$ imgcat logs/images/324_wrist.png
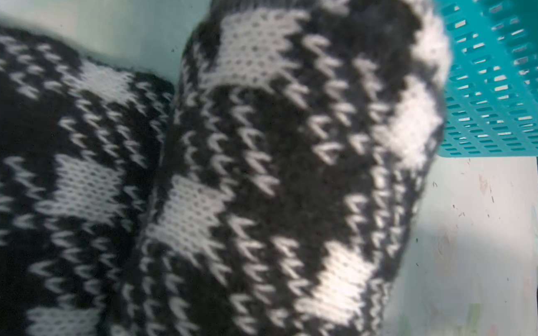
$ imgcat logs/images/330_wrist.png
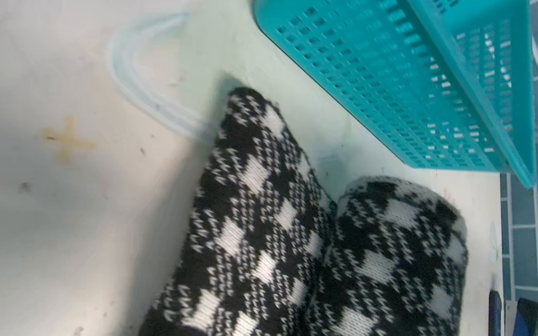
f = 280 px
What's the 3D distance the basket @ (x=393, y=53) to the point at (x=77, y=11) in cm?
19.7 cm
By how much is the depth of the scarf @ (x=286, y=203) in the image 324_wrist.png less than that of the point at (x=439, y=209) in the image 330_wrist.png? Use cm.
13.3 cm
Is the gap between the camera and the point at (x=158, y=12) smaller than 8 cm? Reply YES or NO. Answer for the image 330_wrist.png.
NO
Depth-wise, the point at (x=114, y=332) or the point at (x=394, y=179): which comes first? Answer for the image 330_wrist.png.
the point at (x=114, y=332)
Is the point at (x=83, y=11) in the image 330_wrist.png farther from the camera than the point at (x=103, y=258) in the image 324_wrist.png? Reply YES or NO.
YES
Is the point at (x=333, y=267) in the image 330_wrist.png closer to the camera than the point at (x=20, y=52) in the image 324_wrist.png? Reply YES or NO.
NO
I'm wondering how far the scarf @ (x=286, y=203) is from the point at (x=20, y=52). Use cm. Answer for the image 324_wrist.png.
9.9 cm
